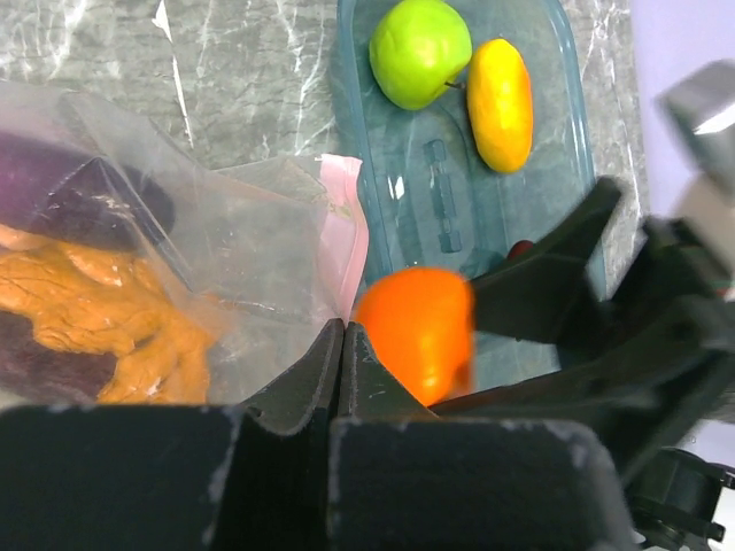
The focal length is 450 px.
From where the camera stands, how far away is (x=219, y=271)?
321mm

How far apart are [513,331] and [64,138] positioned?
295 mm

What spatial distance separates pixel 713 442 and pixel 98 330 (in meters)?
0.837

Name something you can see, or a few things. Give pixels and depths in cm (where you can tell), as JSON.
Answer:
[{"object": "pink zipper", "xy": [345, 225]}, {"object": "green apple", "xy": [420, 52], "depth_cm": 32.9}, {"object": "purple eggplant", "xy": [80, 196], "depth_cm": 27.6}]

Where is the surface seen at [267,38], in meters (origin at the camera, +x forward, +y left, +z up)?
(0.335, 0.074, 0.181)

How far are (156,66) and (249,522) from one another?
1.078 feet

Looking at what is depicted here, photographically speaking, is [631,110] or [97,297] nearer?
[97,297]

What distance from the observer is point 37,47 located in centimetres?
26.3

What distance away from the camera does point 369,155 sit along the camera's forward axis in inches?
15.04

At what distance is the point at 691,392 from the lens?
0.135m

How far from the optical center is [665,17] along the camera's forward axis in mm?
602

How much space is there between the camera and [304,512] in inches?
2.41

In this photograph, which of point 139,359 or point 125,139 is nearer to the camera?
point 139,359

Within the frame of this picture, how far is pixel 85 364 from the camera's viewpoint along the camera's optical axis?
9.59 inches

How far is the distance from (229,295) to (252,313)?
0.021m

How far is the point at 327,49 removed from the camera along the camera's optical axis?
0.361 meters

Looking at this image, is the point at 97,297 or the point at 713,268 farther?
the point at 97,297

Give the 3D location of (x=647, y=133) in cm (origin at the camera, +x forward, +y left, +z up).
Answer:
(62.4, -39.5, 20.3)
